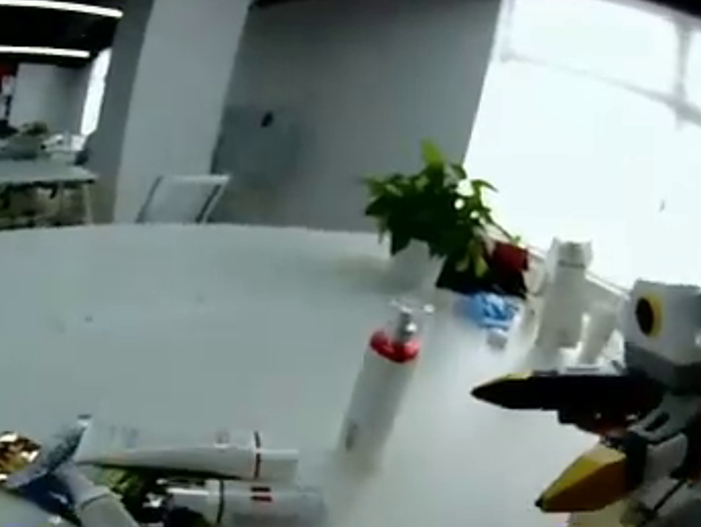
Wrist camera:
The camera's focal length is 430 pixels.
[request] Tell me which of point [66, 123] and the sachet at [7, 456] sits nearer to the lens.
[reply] sachet at [7, 456]
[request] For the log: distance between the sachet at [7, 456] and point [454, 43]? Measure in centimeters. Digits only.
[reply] 294.3
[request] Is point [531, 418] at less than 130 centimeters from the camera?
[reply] yes
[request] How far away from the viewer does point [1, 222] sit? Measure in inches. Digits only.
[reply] 119.5
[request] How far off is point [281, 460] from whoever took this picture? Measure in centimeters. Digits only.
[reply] 32.6
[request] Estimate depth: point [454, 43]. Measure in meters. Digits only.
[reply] 2.507
